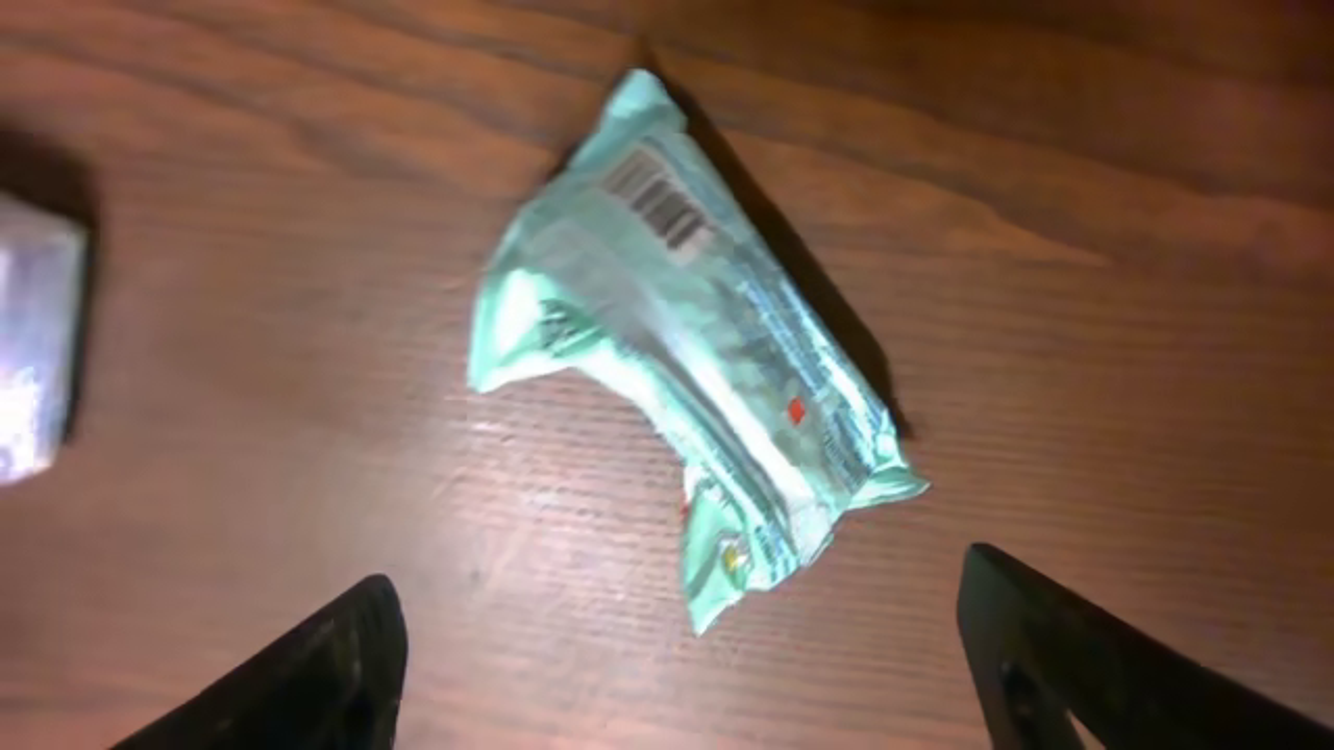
Let me know the length of the small barcode at pixel (x=640, y=184). approx. 2.5 centimetres
For this image, determine the depth of the small barcode at pixel (x=640, y=184). approx. 14.7 centimetres
What is the true 3D distance from the green packet at pixel (x=640, y=294) to the small barcode at pixel (x=640, y=184)? approx. 2.5 centimetres
